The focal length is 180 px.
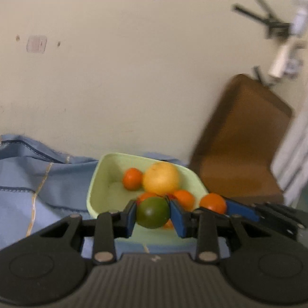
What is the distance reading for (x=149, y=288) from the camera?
1.57 inches

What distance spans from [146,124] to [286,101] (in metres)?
0.459

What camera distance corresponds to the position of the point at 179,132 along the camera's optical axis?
1.208ft

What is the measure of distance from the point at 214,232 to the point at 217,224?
17 millimetres

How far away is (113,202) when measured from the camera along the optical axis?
0.269m

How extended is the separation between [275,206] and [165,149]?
258 millimetres

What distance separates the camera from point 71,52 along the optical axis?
0.733 feet

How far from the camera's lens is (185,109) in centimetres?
34.3

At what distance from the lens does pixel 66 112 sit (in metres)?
0.273

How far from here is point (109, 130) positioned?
32.0 cm

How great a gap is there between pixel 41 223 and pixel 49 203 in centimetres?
3.6

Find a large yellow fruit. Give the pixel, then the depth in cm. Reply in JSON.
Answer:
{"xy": [161, 178], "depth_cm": 27.6}

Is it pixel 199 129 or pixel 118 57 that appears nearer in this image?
pixel 118 57

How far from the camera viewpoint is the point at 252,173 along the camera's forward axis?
471 mm

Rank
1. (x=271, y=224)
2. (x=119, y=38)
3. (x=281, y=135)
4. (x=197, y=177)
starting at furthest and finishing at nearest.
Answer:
(x=281, y=135), (x=197, y=177), (x=119, y=38), (x=271, y=224)

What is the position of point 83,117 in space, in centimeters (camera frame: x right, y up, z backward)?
(-12.5, 6.5, -28.9)

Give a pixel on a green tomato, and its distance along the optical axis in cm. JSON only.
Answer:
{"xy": [152, 212], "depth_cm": 14.3}

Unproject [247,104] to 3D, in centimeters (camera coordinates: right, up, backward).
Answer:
(20.9, 11.4, -34.8)

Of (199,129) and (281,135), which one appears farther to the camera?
(281,135)

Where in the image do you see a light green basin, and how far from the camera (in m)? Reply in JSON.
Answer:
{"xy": [99, 175], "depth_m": 0.249}

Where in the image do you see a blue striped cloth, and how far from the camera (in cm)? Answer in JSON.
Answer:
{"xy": [9, 189], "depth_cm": 19.7}
